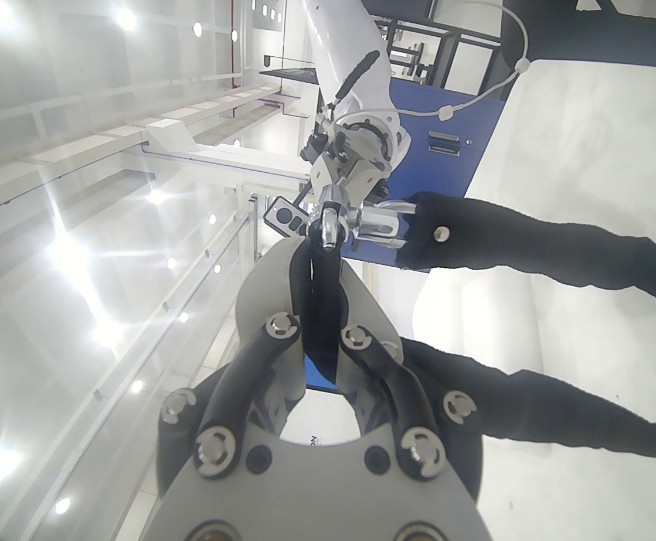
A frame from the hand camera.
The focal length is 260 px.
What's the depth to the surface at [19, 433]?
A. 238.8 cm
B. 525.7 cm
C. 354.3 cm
A.
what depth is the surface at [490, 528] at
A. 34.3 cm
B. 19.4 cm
A.
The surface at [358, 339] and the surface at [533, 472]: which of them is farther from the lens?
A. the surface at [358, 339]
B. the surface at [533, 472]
B.
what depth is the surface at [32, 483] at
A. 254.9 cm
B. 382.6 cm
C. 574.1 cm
A.
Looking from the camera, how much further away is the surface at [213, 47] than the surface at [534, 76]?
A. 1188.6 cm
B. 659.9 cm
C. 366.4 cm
C.
